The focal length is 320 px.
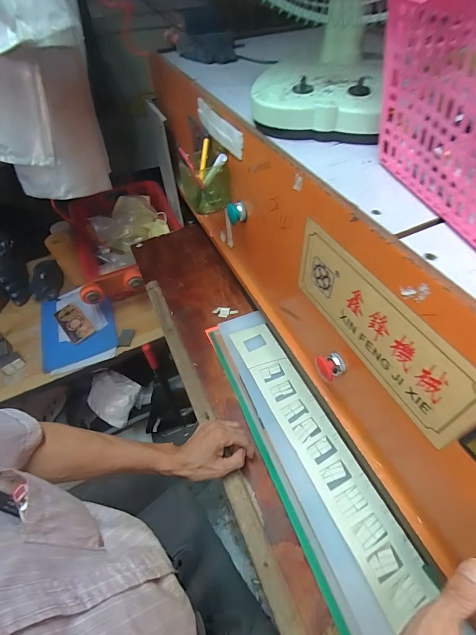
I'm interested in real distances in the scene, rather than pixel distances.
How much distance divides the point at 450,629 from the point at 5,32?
0.81 meters

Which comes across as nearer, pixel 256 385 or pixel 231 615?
pixel 256 385

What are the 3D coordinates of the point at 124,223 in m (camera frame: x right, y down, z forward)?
(-0.430, -0.356, 1.213)

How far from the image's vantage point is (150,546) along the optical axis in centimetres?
35.6

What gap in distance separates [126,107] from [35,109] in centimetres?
70.2

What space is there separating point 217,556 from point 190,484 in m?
0.28

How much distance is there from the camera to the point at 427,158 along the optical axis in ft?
1.01

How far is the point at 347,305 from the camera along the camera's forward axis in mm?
387

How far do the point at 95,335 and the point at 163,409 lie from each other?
20.91 inches

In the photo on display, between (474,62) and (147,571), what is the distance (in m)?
0.50

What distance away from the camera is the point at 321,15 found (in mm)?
429

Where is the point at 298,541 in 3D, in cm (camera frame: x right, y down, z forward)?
(9.2, 33.7, 48.5)

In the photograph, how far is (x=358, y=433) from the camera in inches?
18.88

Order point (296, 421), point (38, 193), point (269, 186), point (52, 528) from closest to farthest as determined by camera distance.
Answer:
1. point (52, 528)
2. point (269, 186)
3. point (296, 421)
4. point (38, 193)

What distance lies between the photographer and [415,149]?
0.32 m

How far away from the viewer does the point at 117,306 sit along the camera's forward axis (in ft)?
3.77

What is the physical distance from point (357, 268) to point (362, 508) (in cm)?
36.1

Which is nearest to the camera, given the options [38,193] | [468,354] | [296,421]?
[468,354]

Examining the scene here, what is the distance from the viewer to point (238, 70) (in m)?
0.71

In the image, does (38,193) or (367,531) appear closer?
(367,531)

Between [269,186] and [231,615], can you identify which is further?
[231,615]

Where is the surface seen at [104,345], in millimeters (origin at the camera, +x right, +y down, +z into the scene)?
(-421, 89, 1013)

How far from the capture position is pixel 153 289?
81.8 centimetres
